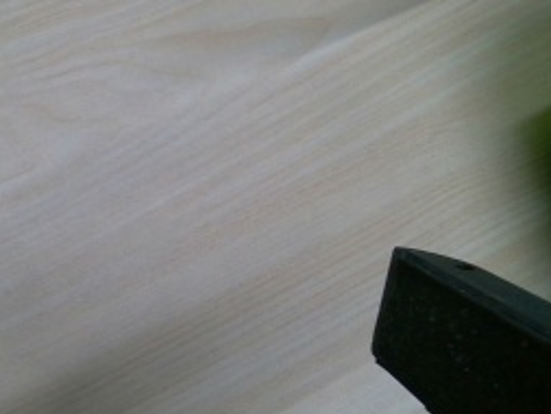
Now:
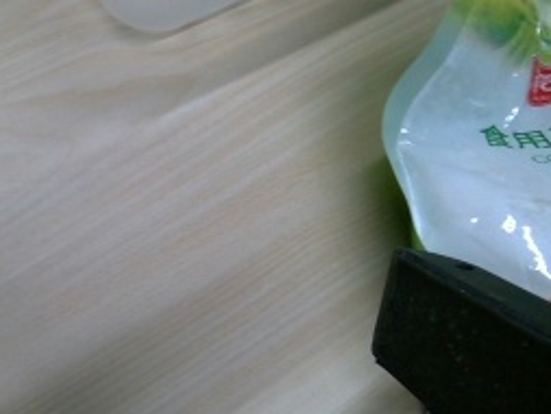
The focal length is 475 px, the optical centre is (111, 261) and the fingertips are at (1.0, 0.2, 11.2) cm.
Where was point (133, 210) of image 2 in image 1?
[270, 150]
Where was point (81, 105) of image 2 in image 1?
[215, 45]
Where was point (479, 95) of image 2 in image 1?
out of view
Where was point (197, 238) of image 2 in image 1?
[335, 182]
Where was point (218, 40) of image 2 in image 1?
out of view
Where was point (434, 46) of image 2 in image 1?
out of view
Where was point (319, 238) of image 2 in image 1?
[465, 189]
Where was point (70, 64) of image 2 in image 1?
[204, 4]
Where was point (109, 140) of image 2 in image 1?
[245, 80]
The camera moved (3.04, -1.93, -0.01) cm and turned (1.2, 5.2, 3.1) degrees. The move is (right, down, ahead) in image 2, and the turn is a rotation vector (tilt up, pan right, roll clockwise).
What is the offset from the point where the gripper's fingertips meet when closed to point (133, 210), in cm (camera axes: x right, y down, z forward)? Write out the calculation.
Same point in image 1: (270, 150)
Lens distortion: small
With the camera's turn undone = (270, 150) rotated by (-1.2, -5.2, -3.1) degrees = (217, 156)
Shift in x = 217 - 133 = 84 px
Pixels from centre = 217 - 111 = 106 px
Depth = (focal length × move right - pixels from centre × move ahead) / shift = (475 × 3.04 - 106 × (-0.01)) / 84 = (1444 - (-1.06)) / 84 = 1445.06 / 84 = 17.2 cm
Right of the camera = (x - centre x) × depth / focal length = (133 - 111) × 17.2 / 475 = 0.8 cm
Down from the camera = (y - centre y) × depth / focal length = (210 - 261) × 17.2 / 475 = -1.8 cm
From the fingertips = (right, down, depth) - fingertips = (0.8, -1.8, 17.2) - (1.0, 0.2, 11.2) = (-0.2, -2.0, 6.0) cm
Between the fingers? no
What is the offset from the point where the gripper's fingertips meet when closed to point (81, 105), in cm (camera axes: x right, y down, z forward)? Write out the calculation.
Same point in image 1: (215, 45)
Lens distortion: small
With the camera's turn undone = (215, 45) rotated by (-1.2, -5.2, -3.1) degrees = (159, 56)
Shift in x = 159 - 81 = 78 px
Pixels from centre = 159 - 111 = 48 px
Depth = (focal length × move right - pixels from centre × move ahead) / shift = (475 × 3.04 - 48 × (-0.01)) / 78 = (1444 - (-0.48)) / 78 = 1444.48 / 78 = 18.5 cm
Right of the camera = (x - centre x) × depth / focal length = (81 - 111) × 18.5 / 475 = -1.2 cm
Down from the camera = (y - centre y) × depth / focal length = (105 - 261) × 18.5 / 475 = -6.1 cm
From the fingertips = (right, down, depth) - fingertips = (-1.2, -6.1, 18.5) - (1.0, 0.2, 11.2) = (-2.2, -6.3, 7.3) cm
Between the fingers? no
